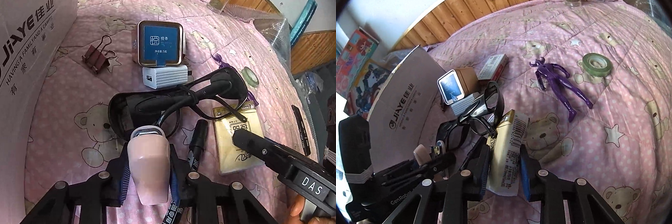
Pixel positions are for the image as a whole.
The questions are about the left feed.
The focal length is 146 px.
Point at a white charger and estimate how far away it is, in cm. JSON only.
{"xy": [165, 77], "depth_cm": 14.7}
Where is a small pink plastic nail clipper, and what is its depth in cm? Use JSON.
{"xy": [150, 162], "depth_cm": 7.3}
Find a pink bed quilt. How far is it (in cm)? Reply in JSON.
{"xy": [91, 126], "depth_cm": 12.5}
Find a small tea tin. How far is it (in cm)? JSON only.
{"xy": [160, 43], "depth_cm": 13.2}
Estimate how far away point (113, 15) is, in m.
0.224
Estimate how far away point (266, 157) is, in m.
0.093
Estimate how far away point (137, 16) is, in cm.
23.9
